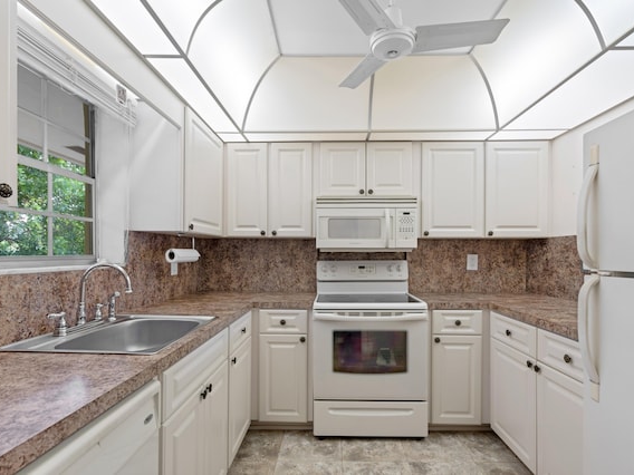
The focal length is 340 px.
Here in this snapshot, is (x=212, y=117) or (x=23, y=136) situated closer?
(x=23, y=136)

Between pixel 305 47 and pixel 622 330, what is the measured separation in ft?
7.41

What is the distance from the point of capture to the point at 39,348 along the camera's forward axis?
4.05ft

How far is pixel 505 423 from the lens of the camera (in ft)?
7.02

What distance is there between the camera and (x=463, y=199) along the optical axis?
2.66 meters

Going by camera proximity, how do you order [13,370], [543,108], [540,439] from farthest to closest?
[543,108] > [540,439] > [13,370]

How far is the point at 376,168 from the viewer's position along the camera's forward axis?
106 inches

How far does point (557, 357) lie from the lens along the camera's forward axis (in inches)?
65.1

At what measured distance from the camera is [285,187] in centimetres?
273

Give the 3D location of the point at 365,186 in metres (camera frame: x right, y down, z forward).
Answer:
(0.39, -0.40, 2.71)

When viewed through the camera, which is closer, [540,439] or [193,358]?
[193,358]

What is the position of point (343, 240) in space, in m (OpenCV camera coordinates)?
(0.20, 0.02, 2.58)

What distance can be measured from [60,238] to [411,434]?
7.68 ft

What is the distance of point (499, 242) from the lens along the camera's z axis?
2.94 metres

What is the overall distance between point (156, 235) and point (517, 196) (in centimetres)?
265

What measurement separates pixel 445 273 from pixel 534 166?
1.08 meters

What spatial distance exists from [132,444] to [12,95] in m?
0.96

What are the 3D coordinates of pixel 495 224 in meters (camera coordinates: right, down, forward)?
(1.39, -0.10, 2.64)

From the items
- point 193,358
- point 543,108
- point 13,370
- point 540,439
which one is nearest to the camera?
point 13,370

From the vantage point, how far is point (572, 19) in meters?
1.67

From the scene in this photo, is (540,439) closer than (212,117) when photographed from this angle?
Yes

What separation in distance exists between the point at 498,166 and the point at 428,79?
874 mm

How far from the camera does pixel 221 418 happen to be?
5.68 feet
